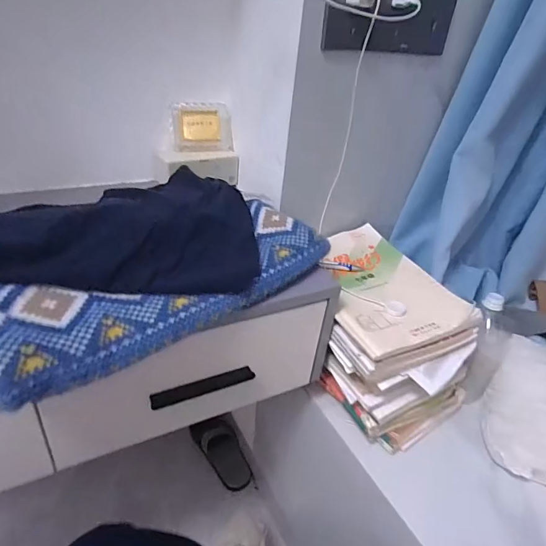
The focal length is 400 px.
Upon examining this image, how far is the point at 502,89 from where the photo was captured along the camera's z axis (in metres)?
0.649

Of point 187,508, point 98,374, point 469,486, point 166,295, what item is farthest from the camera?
point 187,508

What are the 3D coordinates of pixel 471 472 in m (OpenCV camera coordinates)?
(0.324, 0.326, 0.660)

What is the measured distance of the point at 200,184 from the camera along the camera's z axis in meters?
0.616

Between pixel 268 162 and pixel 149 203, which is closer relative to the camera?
pixel 149 203

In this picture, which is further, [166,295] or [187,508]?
[187,508]

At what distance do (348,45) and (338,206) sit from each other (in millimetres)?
300

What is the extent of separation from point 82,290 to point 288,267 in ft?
0.833

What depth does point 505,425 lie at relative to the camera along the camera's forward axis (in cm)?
67.7

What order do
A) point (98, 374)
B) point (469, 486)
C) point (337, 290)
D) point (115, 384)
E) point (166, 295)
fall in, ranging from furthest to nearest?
point (469, 486) → point (337, 290) → point (115, 384) → point (166, 295) → point (98, 374)

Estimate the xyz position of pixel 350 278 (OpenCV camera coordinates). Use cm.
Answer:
(13.3, 1.0, 69.5)

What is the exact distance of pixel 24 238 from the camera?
1.462 feet

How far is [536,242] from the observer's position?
77.5 cm

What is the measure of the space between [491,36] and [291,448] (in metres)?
0.877

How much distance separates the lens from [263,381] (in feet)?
2.002

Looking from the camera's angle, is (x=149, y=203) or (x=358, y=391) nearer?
(x=149, y=203)

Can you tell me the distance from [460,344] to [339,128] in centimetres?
40.7

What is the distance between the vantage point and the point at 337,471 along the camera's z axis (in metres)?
0.727

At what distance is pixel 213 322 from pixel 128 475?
0.804 metres

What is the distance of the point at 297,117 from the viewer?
0.640 metres

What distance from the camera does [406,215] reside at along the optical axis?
2.835ft

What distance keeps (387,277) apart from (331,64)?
0.355 metres

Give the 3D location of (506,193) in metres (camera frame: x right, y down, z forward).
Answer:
(0.474, -0.161, 0.819)
